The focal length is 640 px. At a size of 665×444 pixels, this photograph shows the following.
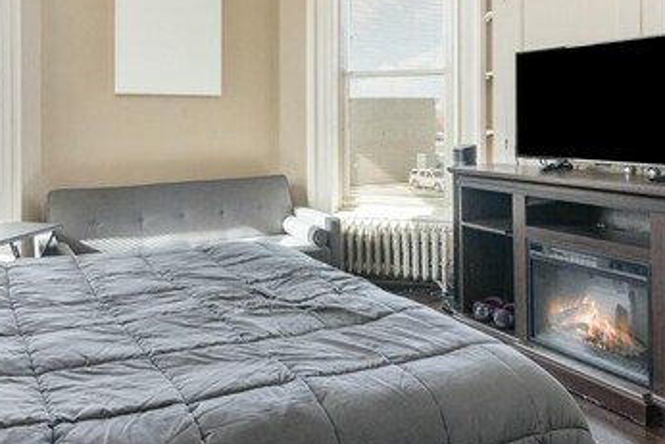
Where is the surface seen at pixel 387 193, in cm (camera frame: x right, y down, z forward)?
(37, -21, 460)

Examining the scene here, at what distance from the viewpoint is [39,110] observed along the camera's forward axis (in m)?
3.68

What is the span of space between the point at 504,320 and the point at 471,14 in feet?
6.43

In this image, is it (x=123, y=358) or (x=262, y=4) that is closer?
(x=123, y=358)

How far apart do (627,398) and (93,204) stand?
2.84m

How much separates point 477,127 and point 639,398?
6.67 ft

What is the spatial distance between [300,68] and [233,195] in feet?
3.51

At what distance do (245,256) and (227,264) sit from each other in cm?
10

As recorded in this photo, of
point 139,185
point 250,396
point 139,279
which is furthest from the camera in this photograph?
point 139,185

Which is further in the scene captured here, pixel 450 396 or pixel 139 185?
pixel 139 185

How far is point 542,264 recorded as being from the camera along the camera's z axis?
3254mm

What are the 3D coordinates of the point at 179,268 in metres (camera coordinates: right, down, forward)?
(-0.53, 0.16, 2.19)

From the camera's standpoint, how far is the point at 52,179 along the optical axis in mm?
3808

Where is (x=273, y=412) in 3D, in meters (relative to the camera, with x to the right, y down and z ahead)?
(-0.11, 0.34, 1.18)

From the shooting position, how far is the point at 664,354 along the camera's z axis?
2700mm

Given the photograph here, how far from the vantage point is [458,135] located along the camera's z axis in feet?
14.3

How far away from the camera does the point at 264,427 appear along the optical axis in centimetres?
114

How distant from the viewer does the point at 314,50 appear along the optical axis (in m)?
4.45

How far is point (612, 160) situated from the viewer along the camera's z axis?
122 inches

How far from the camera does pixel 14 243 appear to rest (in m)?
3.13

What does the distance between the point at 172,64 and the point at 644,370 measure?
311 cm

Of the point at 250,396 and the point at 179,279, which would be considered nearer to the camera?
the point at 250,396

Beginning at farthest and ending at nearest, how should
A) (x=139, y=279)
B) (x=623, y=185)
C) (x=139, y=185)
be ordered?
(x=139, y=185) → (x=623, y=185) → (x=139, y=279)
